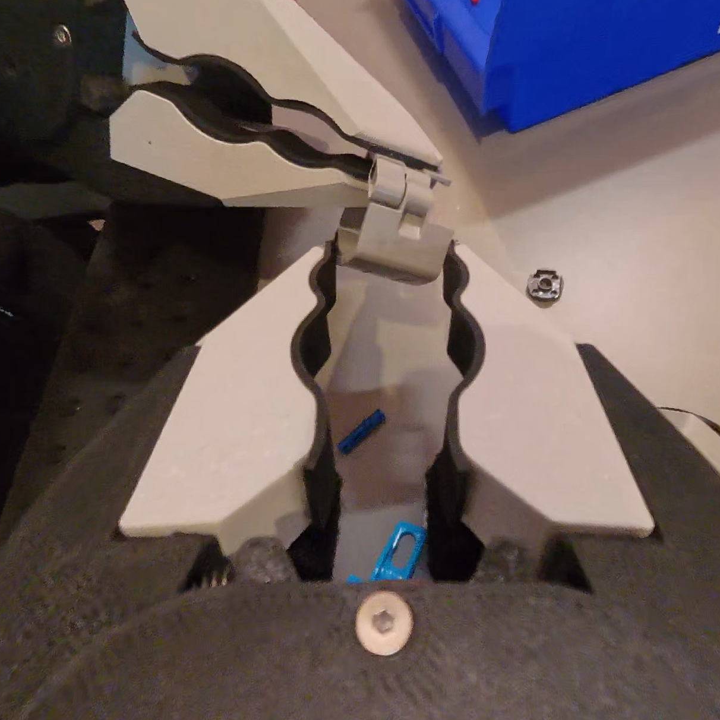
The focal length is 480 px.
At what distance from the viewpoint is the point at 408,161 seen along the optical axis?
12.9 cm

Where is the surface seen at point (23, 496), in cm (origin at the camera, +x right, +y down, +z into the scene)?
(-14.3, 5.5, 22.7)

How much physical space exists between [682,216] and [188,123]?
213 mm

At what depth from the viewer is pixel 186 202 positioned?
0.500ft

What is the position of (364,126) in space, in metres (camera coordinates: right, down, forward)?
(0.001, -0.064, 0.122)

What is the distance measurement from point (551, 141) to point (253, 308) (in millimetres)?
216

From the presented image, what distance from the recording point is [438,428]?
206 millimetres

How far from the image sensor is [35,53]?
0.138 meters

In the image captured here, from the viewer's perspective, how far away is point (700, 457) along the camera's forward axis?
72 millimetres

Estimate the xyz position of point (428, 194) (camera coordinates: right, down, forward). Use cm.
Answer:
(1.9, -4.6, 12.3)

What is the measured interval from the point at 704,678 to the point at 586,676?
0.011 metres

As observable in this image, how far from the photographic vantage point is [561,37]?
0.193m

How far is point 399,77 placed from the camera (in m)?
0.289

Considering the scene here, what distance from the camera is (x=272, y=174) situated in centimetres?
13.7

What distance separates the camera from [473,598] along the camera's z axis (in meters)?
0.055
